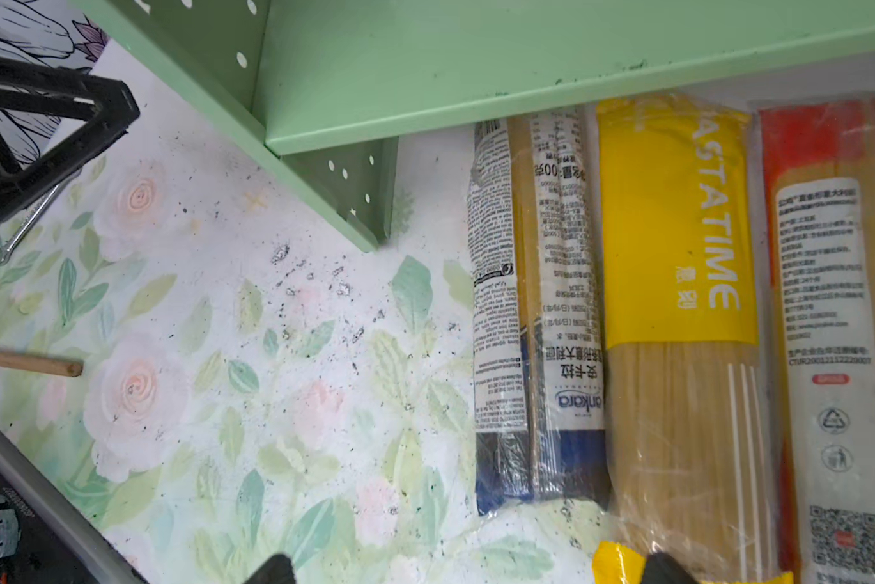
> Is the red pack at (861, 357) left or right of the robot hand?
right
> How far off are the gripper fingertips from the yellow-banded pack at (675, 325) in millimetres? Digits only.
173
> Would the hand remain short of the red pack at (861, 357) following a 200 mm forward move along its axis?
Nope
